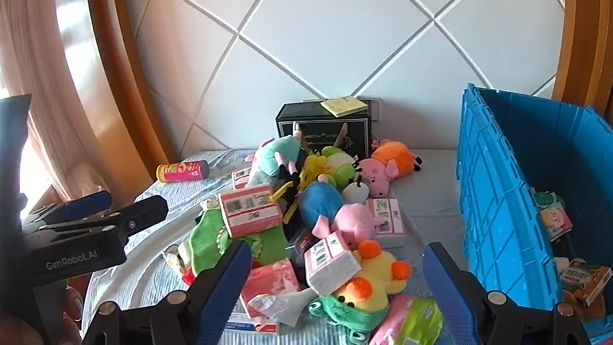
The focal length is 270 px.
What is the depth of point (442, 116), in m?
0.825
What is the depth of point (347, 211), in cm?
54.4
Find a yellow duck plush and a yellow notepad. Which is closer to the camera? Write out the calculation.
Yellow duck plush: at (374, 280), depth ≈ 44.6 cm
Yellow notepad: at (345, 106), depth ≈ 76.4 cm
Comparison: 44.6 < 76.4
Closer: yellow duck plush
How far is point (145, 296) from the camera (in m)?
0.507
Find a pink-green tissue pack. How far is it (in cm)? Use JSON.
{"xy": [406, 332], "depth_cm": 39.5}
